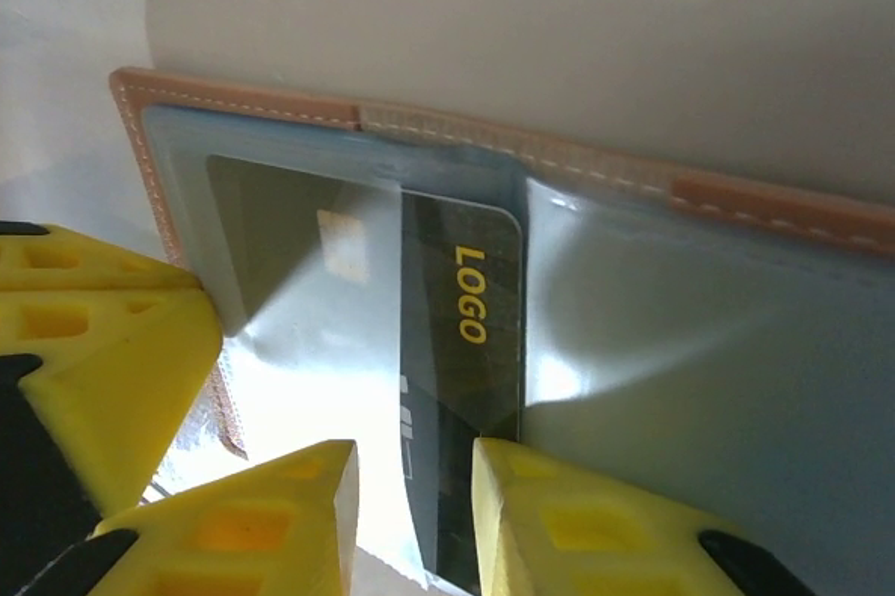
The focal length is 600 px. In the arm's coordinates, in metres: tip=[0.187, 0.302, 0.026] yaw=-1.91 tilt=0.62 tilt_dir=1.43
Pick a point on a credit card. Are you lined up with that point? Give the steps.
Credit card: at (461, 393)
Spot straight below the gripper: (442, 439)
Gap right in the picture: about 0.003 m
Gap up in the picture: about 0.013 m
Picture right, in the arm's axes = (cos(yaw), sin(yaw)) = (cos(-1.91), sin(-1.91)) = (-0.333, -0.943)
Picture up, in the arm's axes = (-sin(yaw), cos(yaw)) = (0.943, -0.333)
Move = gap right * picture right + gap up * picture up = 0.003 * (-0.333, -0.943) + 0.013 * (0.943, -0.333) = (0.011, -0.007) m
New position = tip + move = (0.187, 0.302) + (0.011, -0.007) = (0.198, 0.295) m
Distance to move = sqrt(0.011^2 + (-0.007)^2) = 0.013 m
Lined up (within 0.02 m)? 0.013 < 0.02, so yes
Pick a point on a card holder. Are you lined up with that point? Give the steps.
Card holder: at (708, 316)
Spot straight below the gripper: (442, 439)
Gap right in the picture: about 0.032 m
Gap up in the picture: about 0.040 m
Picture right, in the arm's axes = (cos(yaw), sin(yaw)) = (cos(-1.91), sin(-1.91)) = (-0.333, -0.943)
Picture up, in the arm's axes = (-sin(yaw), cos(yaw)) = (0.943, -0.333)
Move = gap right * picture right + gap up * picture up = 0.032 * (-0.333, -0.943) + 0.040 * (0.943, -0.333) = (0.027, -0.043) m
New position = tip + move = (0.187, 0.302) + (0.027, -0.043) = (0.214, 0.259) m
Distance to move = sqrt(0.027^2 + (-0.043)^2) = 0.051 m
Lined up (within 0.02 m)? 0.051 >= 0.02, so no
